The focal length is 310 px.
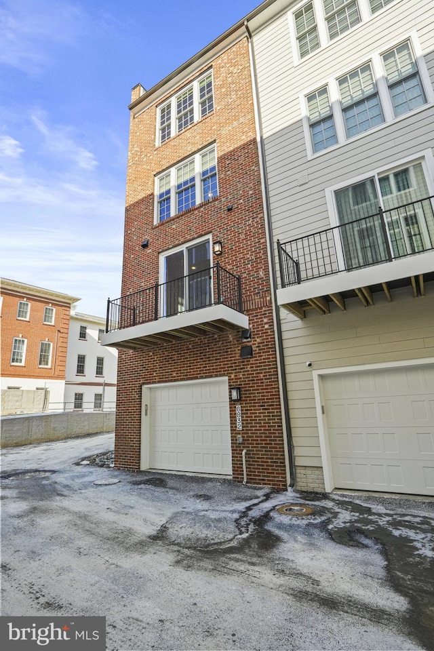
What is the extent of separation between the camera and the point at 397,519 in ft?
14.2

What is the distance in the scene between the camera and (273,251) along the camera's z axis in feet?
23.6

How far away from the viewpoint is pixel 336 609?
2.50 meters

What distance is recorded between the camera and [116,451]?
8680mm

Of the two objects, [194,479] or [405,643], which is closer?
[405,643]

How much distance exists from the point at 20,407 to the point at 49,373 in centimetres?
365

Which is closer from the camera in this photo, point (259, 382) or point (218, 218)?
point (259, 382)

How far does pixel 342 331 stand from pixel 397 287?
123 cm

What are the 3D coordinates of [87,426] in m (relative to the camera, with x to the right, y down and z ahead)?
(-6.71, 5.20, 16.20)

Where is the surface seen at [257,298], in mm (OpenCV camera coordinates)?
(924, -614, 7188)

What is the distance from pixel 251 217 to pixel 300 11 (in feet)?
18.8

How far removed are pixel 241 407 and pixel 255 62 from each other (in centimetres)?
928

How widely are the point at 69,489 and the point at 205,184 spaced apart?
8.33 m

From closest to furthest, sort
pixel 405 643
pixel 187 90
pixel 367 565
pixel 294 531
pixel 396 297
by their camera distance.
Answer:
pixel 405 643
pixel 367 565
pixel 294 531
pixel 396 297
pixel 187 90

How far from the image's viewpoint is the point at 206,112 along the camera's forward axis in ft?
31.4

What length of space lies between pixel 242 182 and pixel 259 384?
16.8 feet

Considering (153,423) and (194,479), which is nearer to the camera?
(194,479)

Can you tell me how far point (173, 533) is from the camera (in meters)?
4.12

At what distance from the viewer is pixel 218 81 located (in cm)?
940

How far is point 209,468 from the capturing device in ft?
24.2

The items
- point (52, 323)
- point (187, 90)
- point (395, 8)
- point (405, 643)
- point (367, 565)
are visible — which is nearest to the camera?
point (405, 643)

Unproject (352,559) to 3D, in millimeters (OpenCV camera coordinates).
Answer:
(1422, 2462, 3297)

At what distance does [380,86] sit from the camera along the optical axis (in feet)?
21.5
